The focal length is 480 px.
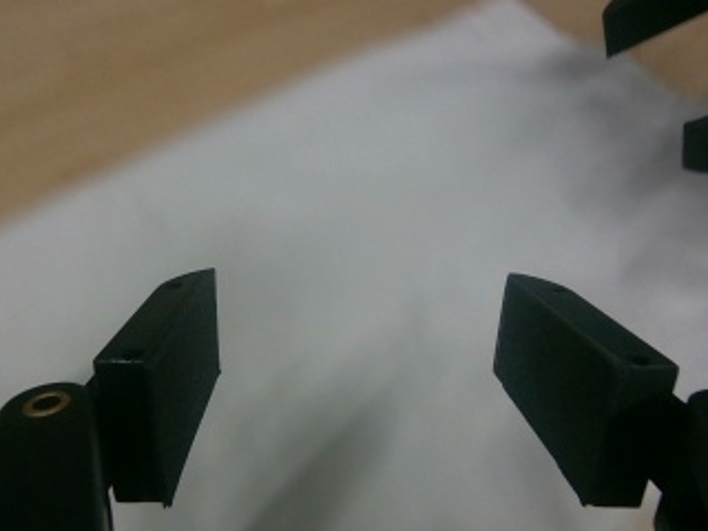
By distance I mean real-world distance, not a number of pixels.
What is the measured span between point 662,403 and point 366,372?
90mm

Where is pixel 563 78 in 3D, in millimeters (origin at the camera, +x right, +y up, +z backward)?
(108, 97, -259)

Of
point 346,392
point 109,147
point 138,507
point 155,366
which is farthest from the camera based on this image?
point 109,147

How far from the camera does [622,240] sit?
20.2 cm

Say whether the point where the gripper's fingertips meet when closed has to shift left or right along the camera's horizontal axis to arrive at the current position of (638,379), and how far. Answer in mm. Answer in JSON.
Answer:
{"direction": "right", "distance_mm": 38}

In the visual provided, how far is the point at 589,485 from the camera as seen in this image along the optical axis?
7.2 cm

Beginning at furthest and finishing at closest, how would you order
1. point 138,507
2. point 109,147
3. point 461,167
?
1. point 461,167
2. point 109,147
3. point 138,507

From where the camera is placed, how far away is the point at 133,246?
0.499ft

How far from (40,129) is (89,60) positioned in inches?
1.82

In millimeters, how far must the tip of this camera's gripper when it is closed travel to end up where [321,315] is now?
44

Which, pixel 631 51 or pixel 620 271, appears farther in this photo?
pixel 631 51

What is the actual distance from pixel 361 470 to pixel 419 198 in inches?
4.15

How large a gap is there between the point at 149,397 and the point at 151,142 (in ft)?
0.48

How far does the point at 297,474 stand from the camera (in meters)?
0.13

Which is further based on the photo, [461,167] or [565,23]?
[565,23]

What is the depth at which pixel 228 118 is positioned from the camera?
19.6 centimetres

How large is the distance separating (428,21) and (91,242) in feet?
0.72

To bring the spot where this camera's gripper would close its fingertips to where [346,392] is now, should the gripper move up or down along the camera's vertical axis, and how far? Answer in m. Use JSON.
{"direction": "down", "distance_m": 0.030}

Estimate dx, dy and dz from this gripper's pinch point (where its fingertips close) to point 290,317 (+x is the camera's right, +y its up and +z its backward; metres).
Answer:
(-0.020, -0.009, -0.039)

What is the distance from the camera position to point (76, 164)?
0.17 meters

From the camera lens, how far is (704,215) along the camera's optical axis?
0.721 feet

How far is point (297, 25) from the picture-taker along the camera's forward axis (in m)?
0.25

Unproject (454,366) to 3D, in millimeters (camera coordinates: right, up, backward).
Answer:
(31, -32, -155)

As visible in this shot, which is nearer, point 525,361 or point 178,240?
point 525,361

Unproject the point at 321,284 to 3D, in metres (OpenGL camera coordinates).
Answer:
(-0.011, -0.006, -0.162)

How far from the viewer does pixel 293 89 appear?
216 millimetres

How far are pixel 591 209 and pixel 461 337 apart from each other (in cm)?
9.2
